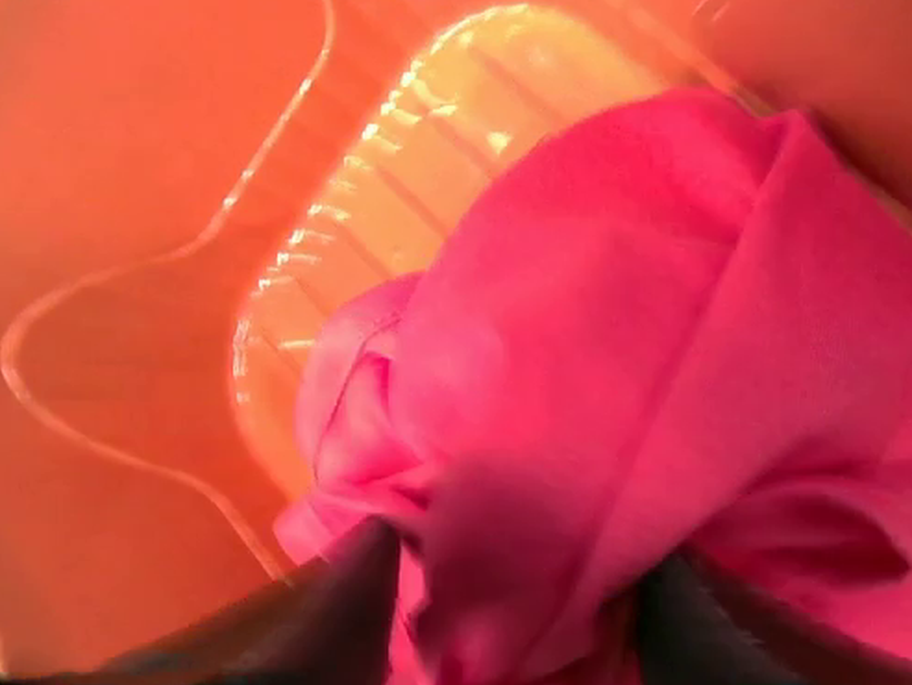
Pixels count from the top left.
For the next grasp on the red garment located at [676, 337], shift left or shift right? right
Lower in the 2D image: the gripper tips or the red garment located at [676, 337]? the gripper tips
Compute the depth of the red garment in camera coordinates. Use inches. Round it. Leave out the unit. 5
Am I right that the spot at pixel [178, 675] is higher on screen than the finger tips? no
